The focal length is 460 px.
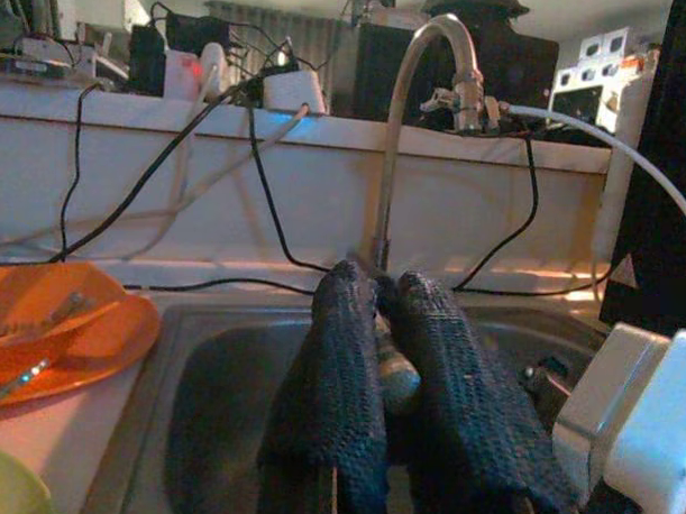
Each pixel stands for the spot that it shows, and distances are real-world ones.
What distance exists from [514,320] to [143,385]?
45.8cm

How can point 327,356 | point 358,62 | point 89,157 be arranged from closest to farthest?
point 327,356 → point 89,157 → point 358,62

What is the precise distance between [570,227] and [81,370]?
2.237ft

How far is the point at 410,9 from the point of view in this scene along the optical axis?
0.681m

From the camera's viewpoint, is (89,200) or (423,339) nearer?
(423,339)

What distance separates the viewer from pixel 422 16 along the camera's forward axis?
681 mm

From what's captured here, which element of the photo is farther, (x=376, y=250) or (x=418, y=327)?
(x=376, y=250)

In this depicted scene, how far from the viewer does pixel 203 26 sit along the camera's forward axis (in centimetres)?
55.3

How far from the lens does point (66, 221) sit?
0.520m

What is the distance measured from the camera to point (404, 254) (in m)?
0.652

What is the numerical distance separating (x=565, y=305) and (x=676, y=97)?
304mm

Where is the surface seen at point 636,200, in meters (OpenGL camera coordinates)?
(0.365, 0.071, -0.560)

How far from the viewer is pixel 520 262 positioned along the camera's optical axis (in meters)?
0.707

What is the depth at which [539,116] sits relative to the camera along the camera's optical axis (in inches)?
16.05

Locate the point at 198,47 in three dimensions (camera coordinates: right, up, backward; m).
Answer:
(-0.178, 0.257, -0.552)

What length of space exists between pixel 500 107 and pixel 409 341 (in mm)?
366

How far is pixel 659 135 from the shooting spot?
1.729ft
